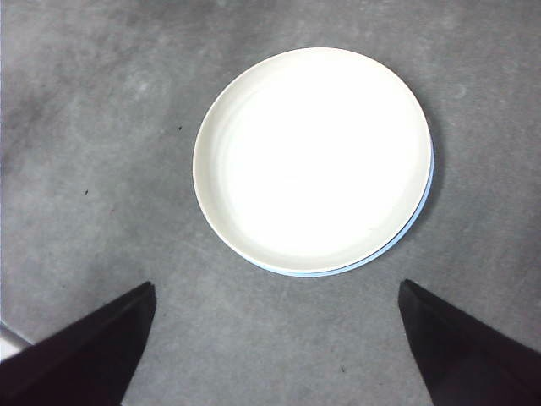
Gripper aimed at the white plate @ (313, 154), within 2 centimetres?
No.
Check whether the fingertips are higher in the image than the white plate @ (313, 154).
No.
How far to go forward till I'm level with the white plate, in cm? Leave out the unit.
24.6
